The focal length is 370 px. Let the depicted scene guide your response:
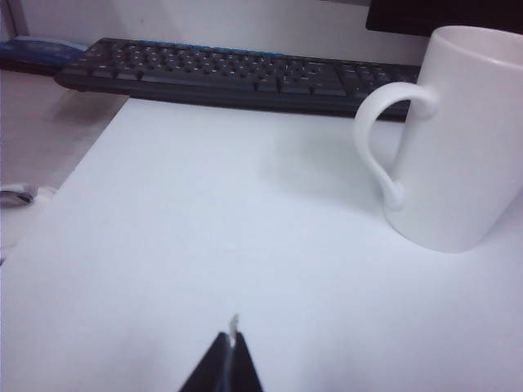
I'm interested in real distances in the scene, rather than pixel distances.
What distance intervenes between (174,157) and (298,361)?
0.624 feet

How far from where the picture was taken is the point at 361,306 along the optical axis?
8.10 inches

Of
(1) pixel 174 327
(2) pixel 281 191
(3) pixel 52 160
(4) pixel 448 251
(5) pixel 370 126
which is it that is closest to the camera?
(1) pixel 174 327

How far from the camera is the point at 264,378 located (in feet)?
0.550

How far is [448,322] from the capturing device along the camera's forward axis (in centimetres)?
20.4

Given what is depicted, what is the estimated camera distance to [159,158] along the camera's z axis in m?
0.298

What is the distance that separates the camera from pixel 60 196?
0.249 metres

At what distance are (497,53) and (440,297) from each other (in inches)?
6.16

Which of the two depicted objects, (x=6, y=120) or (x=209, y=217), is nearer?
(x=209, y=217)

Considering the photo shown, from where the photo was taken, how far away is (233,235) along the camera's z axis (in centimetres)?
23.8

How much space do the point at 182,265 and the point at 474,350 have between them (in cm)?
16.2

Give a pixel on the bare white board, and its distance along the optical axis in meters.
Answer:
(205,246), 0.228 meters

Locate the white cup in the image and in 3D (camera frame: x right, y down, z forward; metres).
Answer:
(465, 139), at (0.106, -0.031, 0.201)

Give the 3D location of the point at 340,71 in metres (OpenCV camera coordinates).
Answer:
(0.081, -0.142, 0.420)

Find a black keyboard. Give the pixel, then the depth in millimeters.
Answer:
(238, 72), 381 millimeters

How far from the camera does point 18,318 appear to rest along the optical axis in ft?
0.583

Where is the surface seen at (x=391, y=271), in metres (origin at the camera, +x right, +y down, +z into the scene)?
(0.076, 0.046, 0.228)

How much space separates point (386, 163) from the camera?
0.329m

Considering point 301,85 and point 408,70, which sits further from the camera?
point 408,70

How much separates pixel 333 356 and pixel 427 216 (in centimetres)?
11.2
